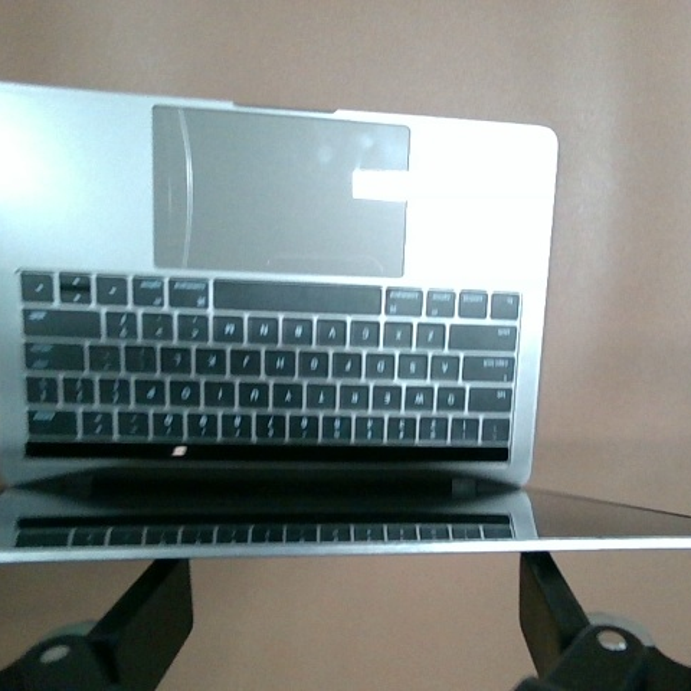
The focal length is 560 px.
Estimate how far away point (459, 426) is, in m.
0.332
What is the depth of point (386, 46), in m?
0.300
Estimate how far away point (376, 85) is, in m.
0.303
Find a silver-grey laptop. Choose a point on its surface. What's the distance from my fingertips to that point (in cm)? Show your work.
Where the fingertips would meet: at (358, 562), depth ≈ 16.4 cm
Silver-grey laptop: at (233, 288), depth ≈ 30.4 cm
Forward = object depth - fingertip depth = 30.4 - 16.4 = 14.0 cm
Right of the fingertips ≈ -7.7 cm
Down from the fingertips ≈ -9.7 cm
Total distance = √(forward² + right² + down²) = √(14.0² + (-7.7)² + (-9.7)²) = 18.7 cm
